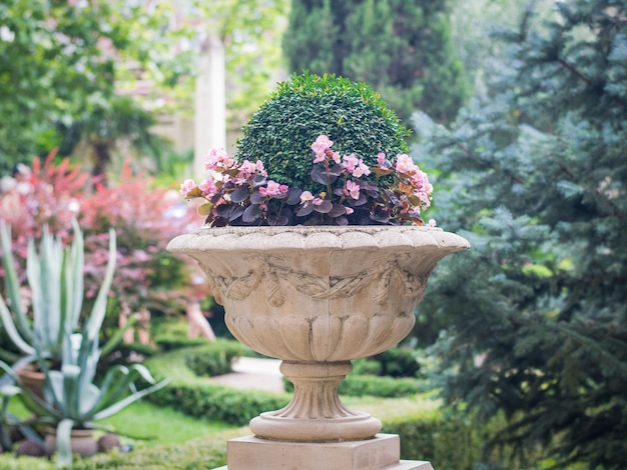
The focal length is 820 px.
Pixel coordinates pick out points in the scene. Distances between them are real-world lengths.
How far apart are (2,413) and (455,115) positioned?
22.6ft

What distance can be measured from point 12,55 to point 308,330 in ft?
27.0

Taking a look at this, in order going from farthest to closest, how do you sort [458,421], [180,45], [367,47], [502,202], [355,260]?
[180,45], [367,47], [458,421], [502,202], [355,260]

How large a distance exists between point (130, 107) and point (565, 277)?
686 inches

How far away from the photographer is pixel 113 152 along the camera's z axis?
22.6m

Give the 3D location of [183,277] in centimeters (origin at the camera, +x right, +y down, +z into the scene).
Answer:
(-167, 55, 1060)

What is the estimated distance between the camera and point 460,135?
4867 mm

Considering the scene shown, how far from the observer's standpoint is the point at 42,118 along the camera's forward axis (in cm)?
1088

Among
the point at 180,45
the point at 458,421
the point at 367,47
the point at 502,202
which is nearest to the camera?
the point at 502,202

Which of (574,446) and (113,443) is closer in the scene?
(574,446)

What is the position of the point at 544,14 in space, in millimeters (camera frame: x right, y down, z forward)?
(3866, -3698, 13750)

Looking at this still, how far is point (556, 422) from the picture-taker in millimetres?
4938

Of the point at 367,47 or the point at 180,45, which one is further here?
the point at 180,45

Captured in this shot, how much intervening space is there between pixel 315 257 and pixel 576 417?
2.79m

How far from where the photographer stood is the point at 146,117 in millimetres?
21750

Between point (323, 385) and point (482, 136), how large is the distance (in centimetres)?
232

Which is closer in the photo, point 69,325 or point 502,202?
point 502,202

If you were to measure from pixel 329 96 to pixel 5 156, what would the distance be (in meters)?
17.6

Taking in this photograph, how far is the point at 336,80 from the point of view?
3.44 m

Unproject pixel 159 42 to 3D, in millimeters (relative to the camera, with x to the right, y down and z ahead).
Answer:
(-2159, -2708, 11531)

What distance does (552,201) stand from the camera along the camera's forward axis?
16.1 feet

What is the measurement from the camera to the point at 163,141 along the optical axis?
22438 millimetres

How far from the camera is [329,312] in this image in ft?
9.89
